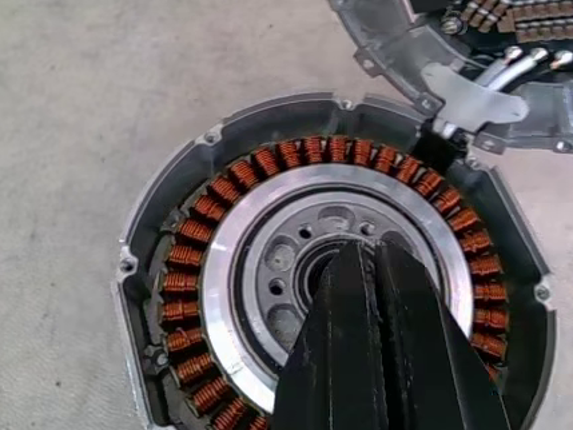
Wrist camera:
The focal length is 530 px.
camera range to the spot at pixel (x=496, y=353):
3.9 inches
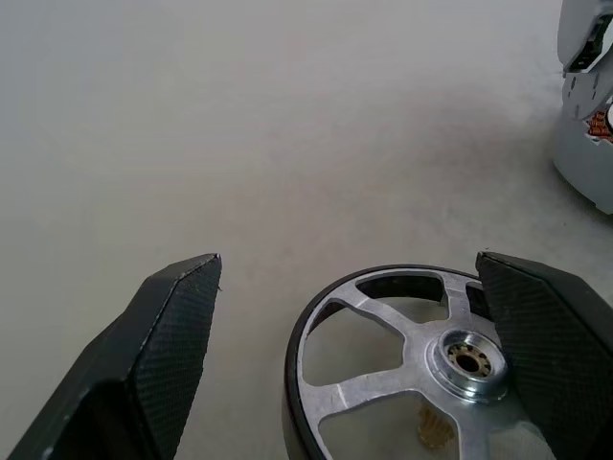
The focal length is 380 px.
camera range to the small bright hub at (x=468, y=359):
3.5 inches
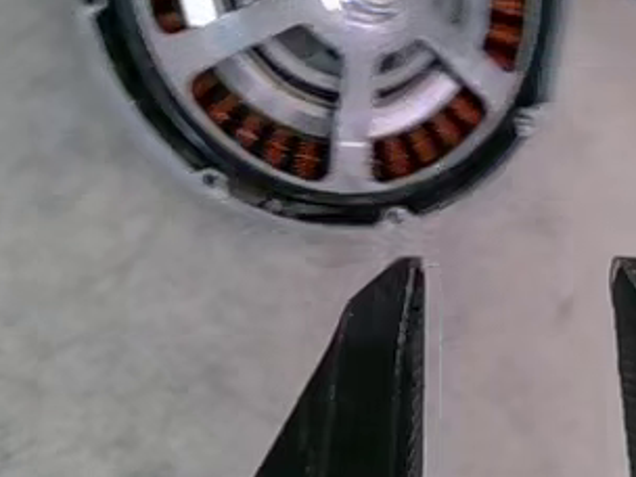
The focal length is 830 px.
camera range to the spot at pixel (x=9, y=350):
5.7 inches
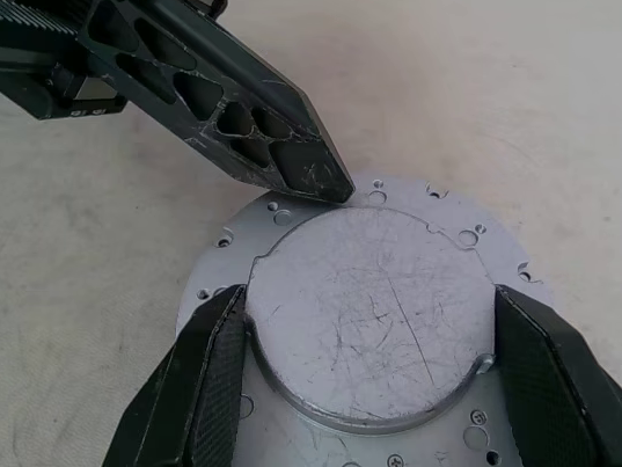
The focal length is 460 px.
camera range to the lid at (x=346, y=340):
3.7 inches
